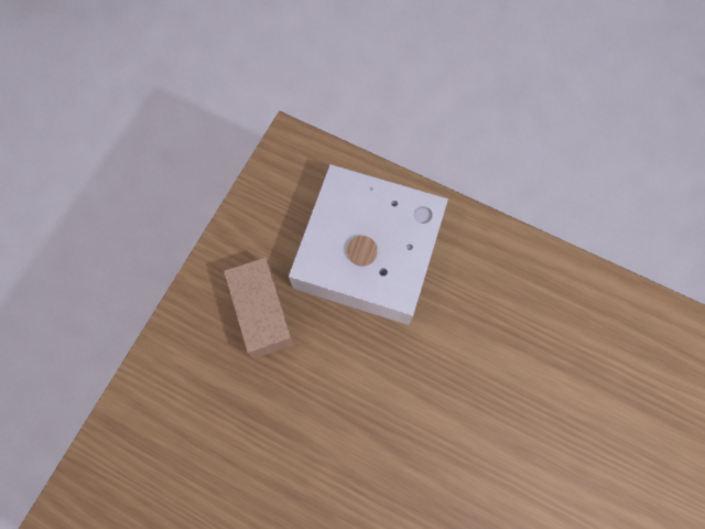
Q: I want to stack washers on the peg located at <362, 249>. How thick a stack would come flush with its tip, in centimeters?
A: 0.9
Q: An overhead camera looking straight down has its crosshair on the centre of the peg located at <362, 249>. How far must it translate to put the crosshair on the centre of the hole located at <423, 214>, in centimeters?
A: 11.1
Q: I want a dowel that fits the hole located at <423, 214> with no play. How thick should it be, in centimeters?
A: 2.9
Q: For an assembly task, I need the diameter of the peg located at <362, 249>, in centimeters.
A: 4.5
